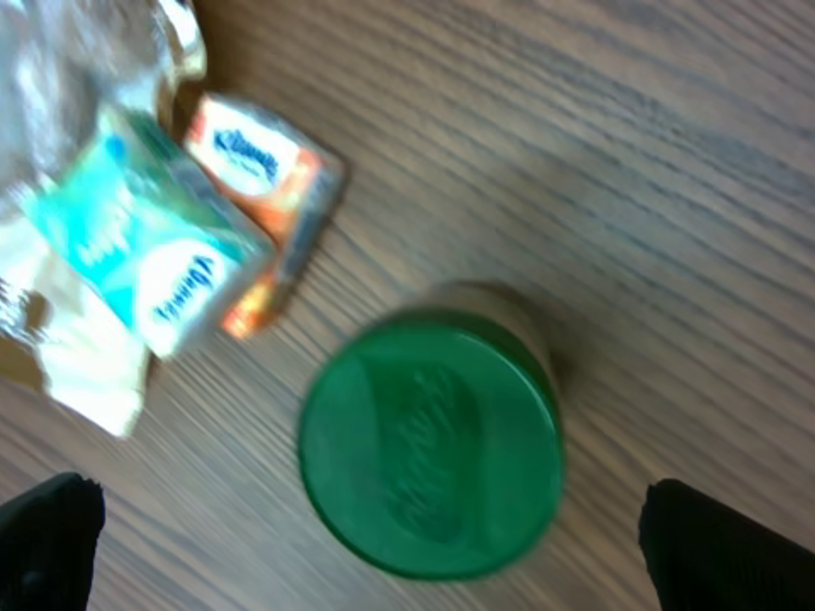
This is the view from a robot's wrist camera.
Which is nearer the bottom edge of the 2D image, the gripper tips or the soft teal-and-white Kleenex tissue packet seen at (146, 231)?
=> The gripper tips are closer to the bottom edge than the soft teal-and-white Kleenex tissue packet seen at (146, 231).
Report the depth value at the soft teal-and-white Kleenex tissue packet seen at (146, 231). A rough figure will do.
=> 171 millimetres or so.
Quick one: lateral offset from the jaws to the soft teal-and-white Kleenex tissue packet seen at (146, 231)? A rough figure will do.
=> Just about 74 millimetres left.
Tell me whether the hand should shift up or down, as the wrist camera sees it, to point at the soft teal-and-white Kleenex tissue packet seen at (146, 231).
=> Up in the wrist-cam view.
